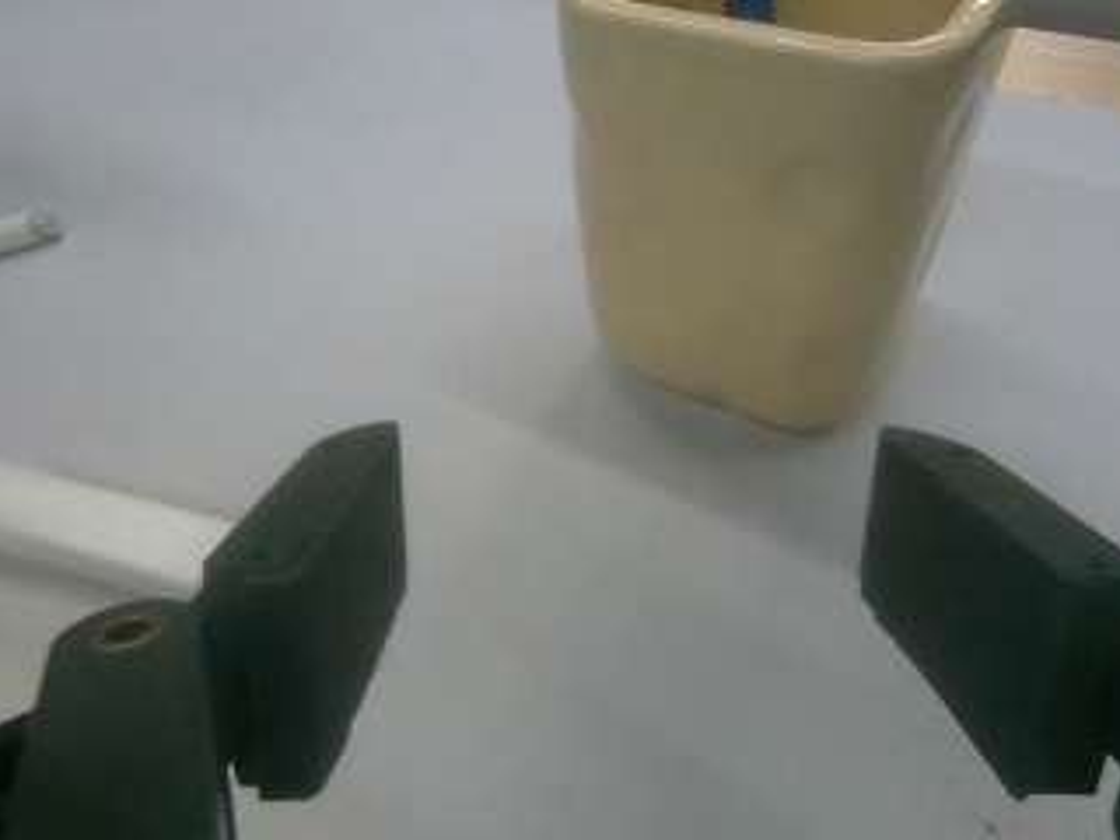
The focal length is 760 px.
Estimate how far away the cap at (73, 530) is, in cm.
20.0
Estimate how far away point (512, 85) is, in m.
0.35
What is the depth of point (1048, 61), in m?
0.36
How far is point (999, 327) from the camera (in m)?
0.23
